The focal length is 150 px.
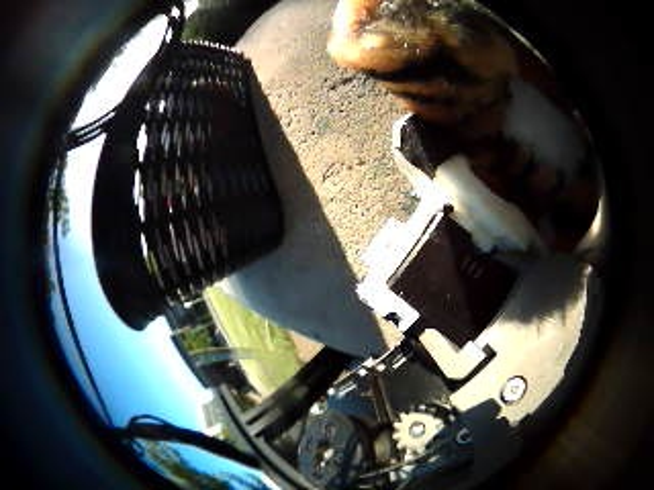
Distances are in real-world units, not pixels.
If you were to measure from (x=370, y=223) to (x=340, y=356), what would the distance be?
10.79 inches

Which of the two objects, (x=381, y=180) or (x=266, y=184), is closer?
(x=381, y=180)

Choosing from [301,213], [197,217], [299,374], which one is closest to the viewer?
[197,217]

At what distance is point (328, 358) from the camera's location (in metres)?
0.240

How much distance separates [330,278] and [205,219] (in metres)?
0.102

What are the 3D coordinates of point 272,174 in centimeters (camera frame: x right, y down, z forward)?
(-4.8, -6.1, 12.9)

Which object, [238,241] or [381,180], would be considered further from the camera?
[238,241]

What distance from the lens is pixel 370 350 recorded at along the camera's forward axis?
0.415 feet

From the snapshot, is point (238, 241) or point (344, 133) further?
point (238, 241)

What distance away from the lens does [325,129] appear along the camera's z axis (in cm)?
8.6

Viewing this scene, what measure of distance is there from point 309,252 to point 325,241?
0.022 metres

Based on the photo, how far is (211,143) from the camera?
3.45 inches

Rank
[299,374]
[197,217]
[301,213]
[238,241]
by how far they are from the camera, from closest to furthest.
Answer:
[197,217] < [238,241] < [301,213] < [299,374]

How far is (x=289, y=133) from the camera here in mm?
104

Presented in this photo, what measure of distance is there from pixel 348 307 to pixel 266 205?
0.110 m

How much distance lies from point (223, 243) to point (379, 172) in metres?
0.106

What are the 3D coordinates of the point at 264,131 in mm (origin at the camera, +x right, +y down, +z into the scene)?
(-57, -103, 119)

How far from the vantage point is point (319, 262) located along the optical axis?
12.8cm

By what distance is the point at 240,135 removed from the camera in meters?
0.108

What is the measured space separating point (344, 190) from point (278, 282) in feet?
0.465

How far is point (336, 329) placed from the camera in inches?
5.75

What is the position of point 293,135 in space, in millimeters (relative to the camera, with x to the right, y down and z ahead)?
(-25, -81, 103)

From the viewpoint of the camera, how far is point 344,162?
0.287 feet
